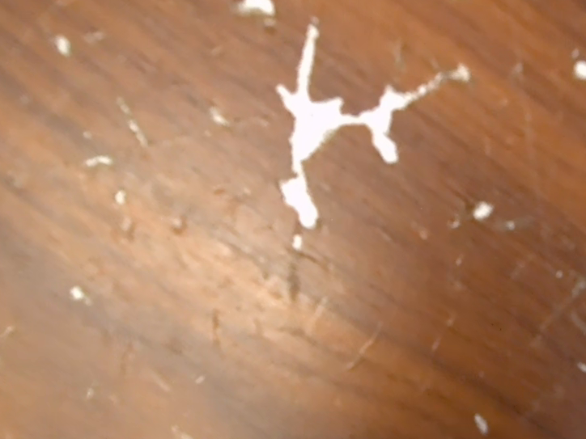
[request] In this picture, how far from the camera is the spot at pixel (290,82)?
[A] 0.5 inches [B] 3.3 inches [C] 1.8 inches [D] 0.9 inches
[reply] B
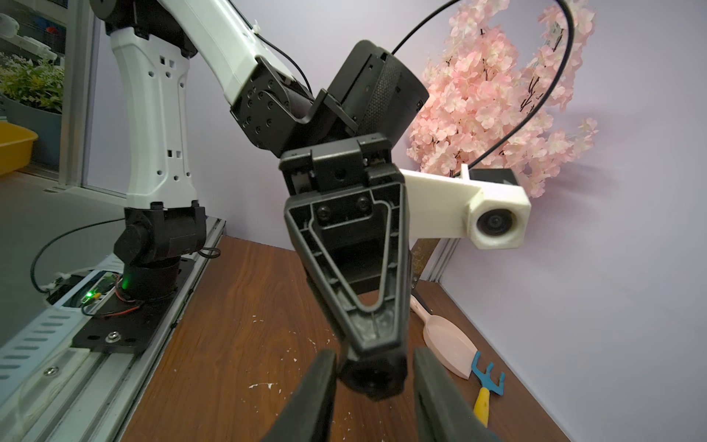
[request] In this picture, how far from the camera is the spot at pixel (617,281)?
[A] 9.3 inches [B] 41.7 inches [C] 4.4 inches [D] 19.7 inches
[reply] D
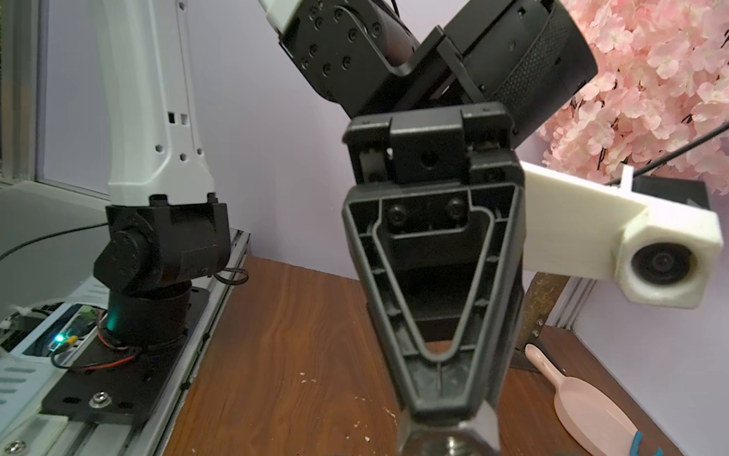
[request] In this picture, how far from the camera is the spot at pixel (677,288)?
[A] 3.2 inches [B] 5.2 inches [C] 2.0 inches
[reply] B
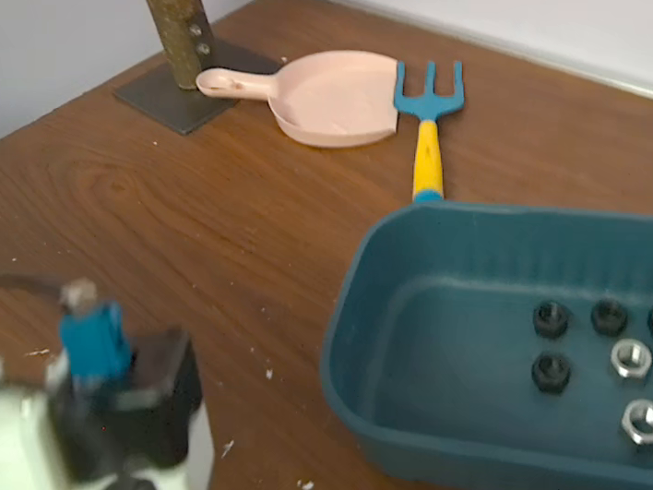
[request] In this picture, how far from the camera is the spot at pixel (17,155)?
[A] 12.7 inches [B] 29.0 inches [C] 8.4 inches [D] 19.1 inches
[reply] B
